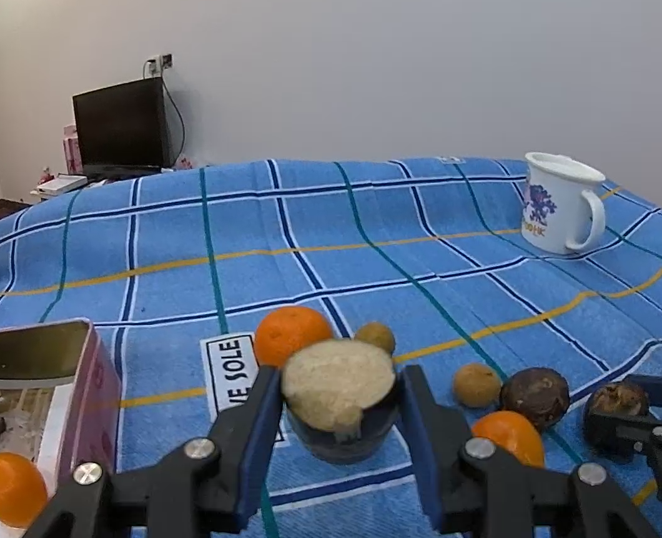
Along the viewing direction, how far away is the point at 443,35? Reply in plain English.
The point at 443,35 has a depth from the camera of 1093 millimetres.
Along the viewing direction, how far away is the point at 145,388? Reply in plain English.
The point at 145,388 has a depth from the camera of 207 millimetres.
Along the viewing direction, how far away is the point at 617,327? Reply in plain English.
The point at 617,327 has a depth from the camera of 240 millimetres.
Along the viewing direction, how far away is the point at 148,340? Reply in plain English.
The point at 148,340 has a depth from the camera of 241 millimetres.
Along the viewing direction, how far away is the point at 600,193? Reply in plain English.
The point at 600,193 has a depth from the camera of 448 millimetres.
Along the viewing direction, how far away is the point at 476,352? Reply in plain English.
The point at 476,352 has a depth from the camera of 239 millimetres.
